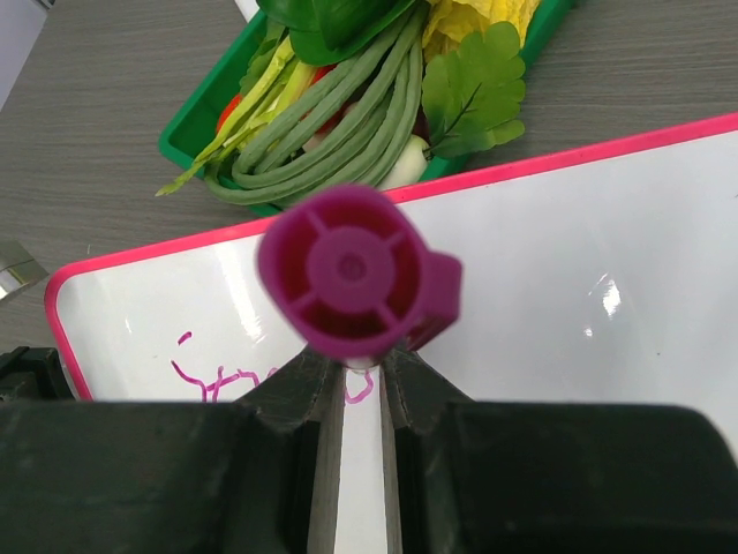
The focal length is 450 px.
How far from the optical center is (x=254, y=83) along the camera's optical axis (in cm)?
38.2

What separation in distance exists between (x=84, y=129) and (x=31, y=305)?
8.37 inches

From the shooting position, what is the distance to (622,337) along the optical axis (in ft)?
0.580

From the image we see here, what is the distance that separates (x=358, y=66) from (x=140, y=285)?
0.663 ft

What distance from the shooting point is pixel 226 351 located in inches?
8.13

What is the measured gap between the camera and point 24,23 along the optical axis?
25.58 inches

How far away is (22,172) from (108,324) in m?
0.455

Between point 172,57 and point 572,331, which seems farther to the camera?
point 172,57

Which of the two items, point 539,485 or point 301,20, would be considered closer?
point 539,485

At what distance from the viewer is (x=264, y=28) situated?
412 mm

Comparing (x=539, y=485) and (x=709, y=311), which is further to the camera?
(x=709, y=311)

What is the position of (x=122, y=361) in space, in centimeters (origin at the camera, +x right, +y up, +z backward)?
(-11.9, -4.1, -21.6)

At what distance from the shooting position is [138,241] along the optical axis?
1.455ft

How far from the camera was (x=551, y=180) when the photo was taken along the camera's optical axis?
0.168 meters

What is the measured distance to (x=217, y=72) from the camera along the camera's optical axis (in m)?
0.401

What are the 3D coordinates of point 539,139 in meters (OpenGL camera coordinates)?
(0.136, 0.111, -0.362)

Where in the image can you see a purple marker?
(352, 271)

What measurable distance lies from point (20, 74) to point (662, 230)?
76.7cm

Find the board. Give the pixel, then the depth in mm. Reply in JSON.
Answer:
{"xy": [600, 266], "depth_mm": 173}
